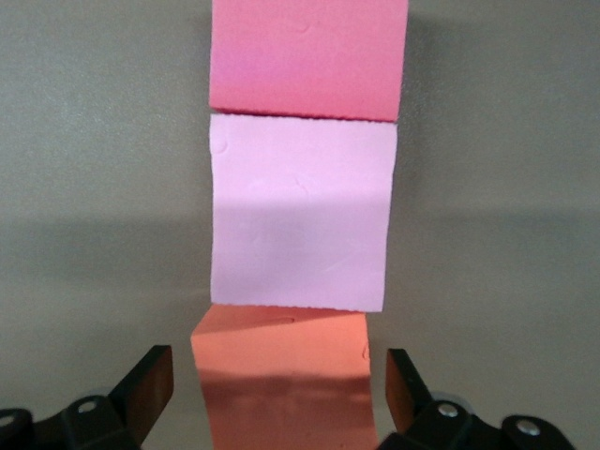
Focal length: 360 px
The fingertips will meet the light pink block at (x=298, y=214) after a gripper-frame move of 0.009 m to the right, 0.071 m up and 0.037 m back.
